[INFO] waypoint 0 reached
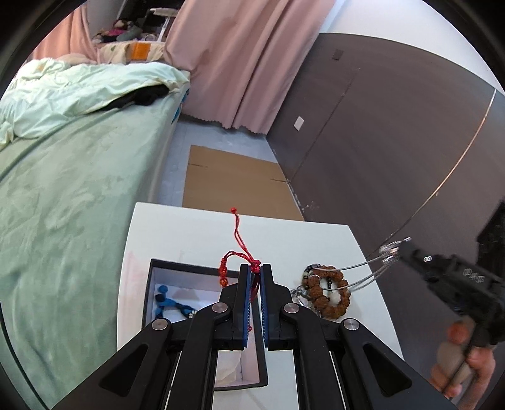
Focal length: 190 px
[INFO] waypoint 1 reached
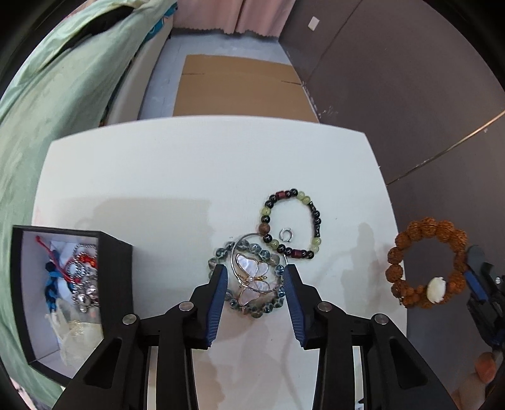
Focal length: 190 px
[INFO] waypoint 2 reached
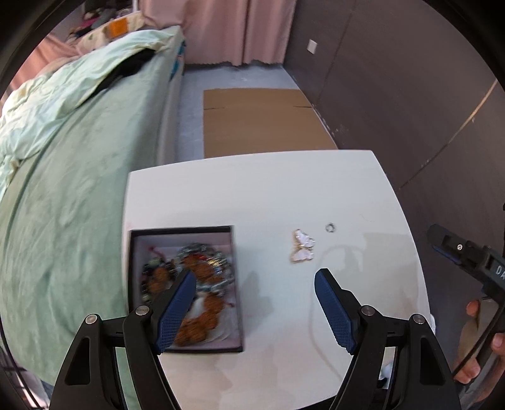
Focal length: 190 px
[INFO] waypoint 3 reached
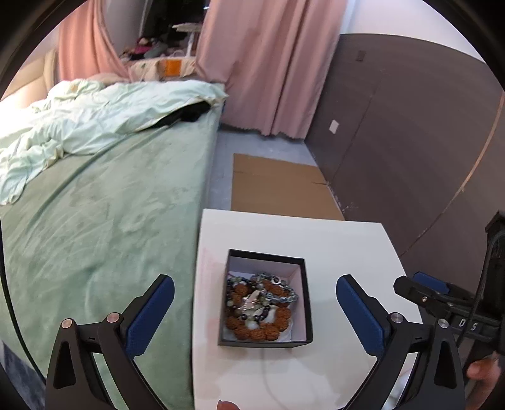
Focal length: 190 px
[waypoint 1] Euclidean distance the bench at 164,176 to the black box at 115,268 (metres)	0.090
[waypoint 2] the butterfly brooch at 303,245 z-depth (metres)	0.234
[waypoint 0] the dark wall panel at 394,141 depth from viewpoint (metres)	0.599
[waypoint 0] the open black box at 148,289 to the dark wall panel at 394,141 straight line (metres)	0.892
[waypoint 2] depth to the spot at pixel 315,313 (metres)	0.203
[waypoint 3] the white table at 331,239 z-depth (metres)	0.366
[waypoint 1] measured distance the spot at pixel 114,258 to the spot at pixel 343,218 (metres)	0.204
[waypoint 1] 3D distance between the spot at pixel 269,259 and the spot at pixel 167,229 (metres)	0.087
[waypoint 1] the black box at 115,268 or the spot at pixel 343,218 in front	black box at 115,268
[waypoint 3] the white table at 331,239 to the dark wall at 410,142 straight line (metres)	0.700
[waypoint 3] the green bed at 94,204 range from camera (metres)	0.297
